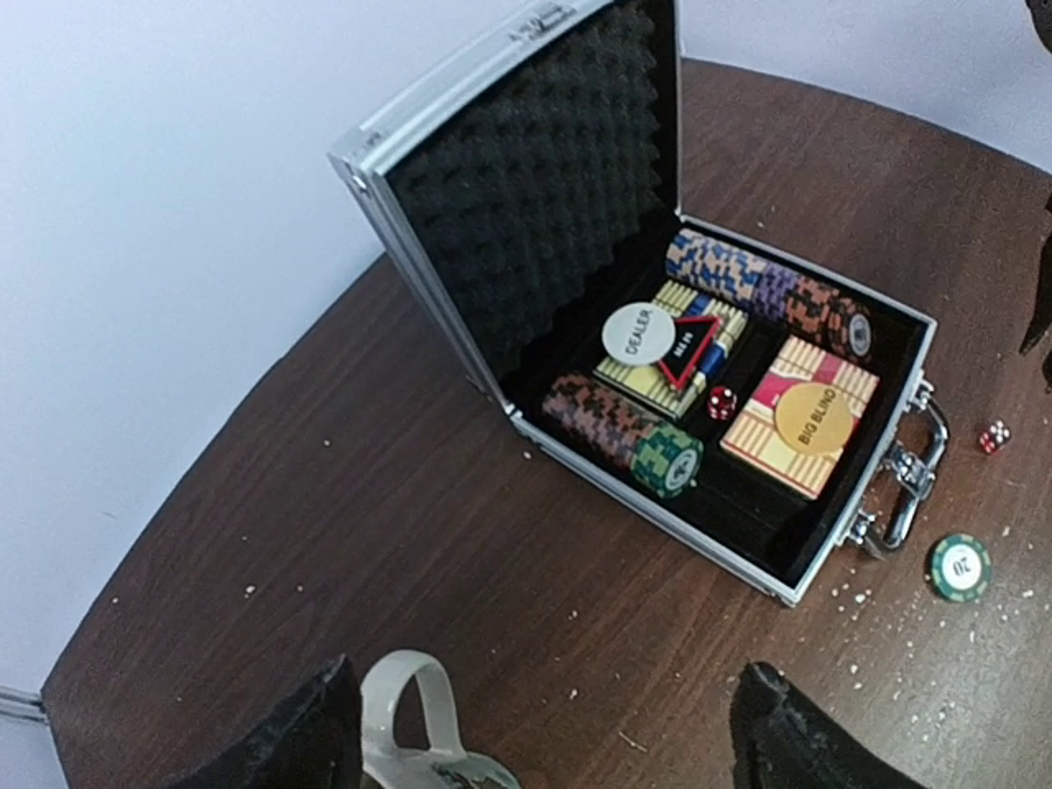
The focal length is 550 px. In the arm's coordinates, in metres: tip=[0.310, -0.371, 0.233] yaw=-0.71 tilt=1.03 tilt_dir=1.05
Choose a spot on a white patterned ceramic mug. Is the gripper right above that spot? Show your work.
White patterned ceramic mug: at (447, 765)
Going straight down, the gripper lands at: (662, 714)
Error right in the picture ≈ -0.093 m
Error up in the picture ≈ -0.026 m
Picture right, in the arm's axes = (cos(yaw), sin(yaw)) = (cos(-0.71), sin(-0.71)) = (0.758, -0.652)
Picture up, in the arm's axes = (-sin(yaw), cos(yaw)) = (0.652, 0.758)
Move = error right · picture right + error up · picture up = -0.093 · (0.758, -0.652) + (-0.026) · (0.652, 0.758) = (-0.087, 0.041) m
Goal = tip + move = (0.310, -0.371) + (-0.087, 0.041) = (0.223, -0.330) m
Length of the move = √((-0.087)² + 0.041²) = 0.096 m
Lined up (within 0.02 m)? 0.096 ≥ 0.02, so no
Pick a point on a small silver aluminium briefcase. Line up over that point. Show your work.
Small silver aluminium briefcase: at (513, 181)
Going straight down, the gripper lands at: (662, 714)
Error right in the picture ≈ -0.029 m
Error up in the picture ≈ 0.226 m
Picture right, in the arm's axes = (cos(yaw), sin(yaw)) = (cos(-0.71), sin(-0.71)) = (0.758, -0.652)
Picture up, in the arm's axes = (-sin(yaw), cos(yaw)) = (0.652, 0.758)
Move = error right · picture right + error up · picture up = -0.029 · (0.758, -0.652) + 0.226 · (0.652, 0.758) = (0.125, 0.190) m
Goal = tip + move = (0.310, -0.371) + (0.125, 0.190) = (0.435, -0.181) m
Length of the move = √(0.125² + 0.190²) = 0.227 m
Lined up already (within 0.02 m)? 0.227 ≥ 0.02, so no
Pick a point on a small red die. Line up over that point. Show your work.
Small red die: at (995, 436)
Going straight down, the gripper lands at: (662, 714)
Error right in the picture ≈ 0.229 m
Error up in the picture ≈ 0.125 m
Picture right, in the arm's axes = (cos(yaw), sin(yaw)) = (cos(-0.71), sin(-0.71)) = (0.758, -0.652)
Picture up, in the arm's axes = (-sin(yaw), cos(yaw)) = (0.652, 0.758)
Move = error right · picture right + error up · picture up = 0.229 · (0.758, -0.652) + 0.125 · (0.652, 0.758) = (0.255, -0.055) m
Goal = tip + move = (0.310, -0.371) + (0.255, -0.055) = (0.565, -0.426) m
Length of the move = √(0.255² + (-0.055)²) = 0.261 m
Lined up already (within 0.02 m)? 0.261 ≥ 0.02, so no
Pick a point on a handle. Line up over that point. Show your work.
Handle: at (914, 472)
Going straight down, the gripper lands at: (662, 714)
Error right in the picture ≈ 0.161 m
Error up in the picture ≈ 0.111 m
Picture right, in the arm's axes = (cos(yaw), sin(yaw)) = (cos(-0.71), sin(-0.71)) = (0.758, -0.652)
Picture up, in the arm's axes = (-sin(yaw), cos(yaw)) = (0.652, 0.758)
Move = error right · picture right + error up · picture up = 0.161 · (0.758, -0.652) + 0.111 · (0.652, 0.758) = (0.194, -0.021) m
Goal = tip + move = (0.310, -0.371) + (0.194, -0.021) = (0.504, -0.392) m
Length of the move = √(0.194² + (-0.021)²) = 0.195 m
Lined up already (within 0.02 m)? 0.195 ≥ 0.02, so no
